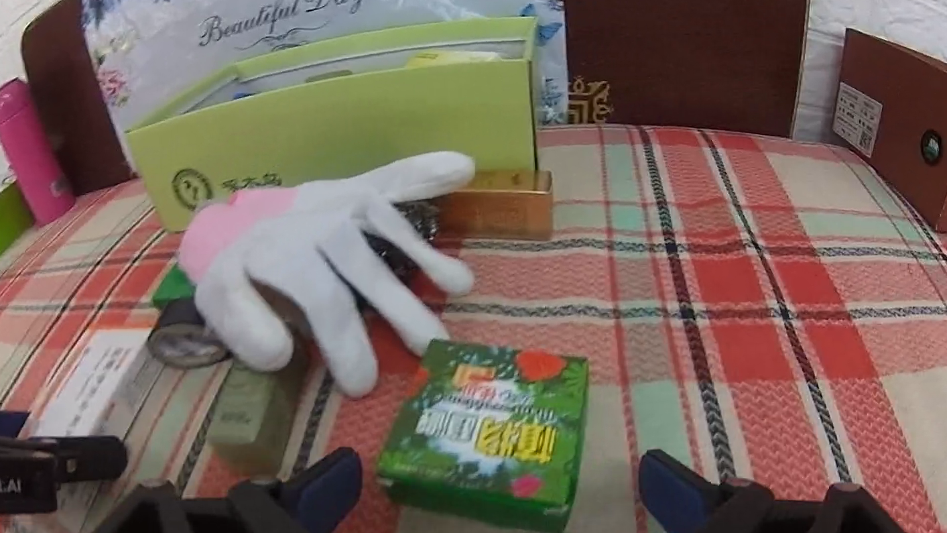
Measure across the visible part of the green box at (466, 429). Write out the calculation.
Actual span ≈ 5.5 cm
Edge pixels: (394, 419), (582, 447)
Span in the image = √((582 − 394)² + (447 − 419)²) = 190 px
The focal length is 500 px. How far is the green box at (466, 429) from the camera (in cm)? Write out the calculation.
Depth = focal length × actual span ÷ span in the image = 500 × 5.5 ÷ 190 = 14.5 cm
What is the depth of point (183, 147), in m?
0.261
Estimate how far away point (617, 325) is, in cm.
21.5
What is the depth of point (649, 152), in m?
0.324
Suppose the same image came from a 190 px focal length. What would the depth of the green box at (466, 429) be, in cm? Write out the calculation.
Depth = focal length × actual span ÷ span in the image = 190 × 5.5 ÷ 190 = 5.5 cm
